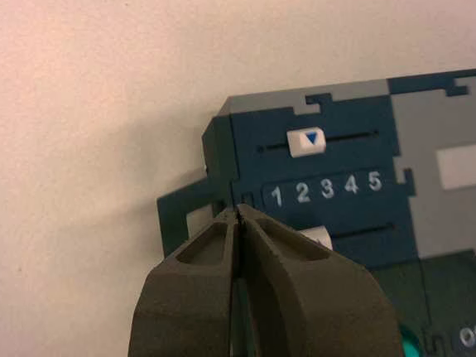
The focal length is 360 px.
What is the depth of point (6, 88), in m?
0.274
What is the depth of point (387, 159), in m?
0.213
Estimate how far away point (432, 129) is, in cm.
21.8
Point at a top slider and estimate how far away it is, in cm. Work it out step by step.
Pixel: (305, 142)
Opposite edges: (288, 144), (325, 139)
Apparent size = √((325 - 288)² + (144 - 139)²) = 37 px
True size ≈ 2.0 cm
Distance from the camera = focal length × true size / apparent size = 360 × 2.0 / 37 = 19.5 cm
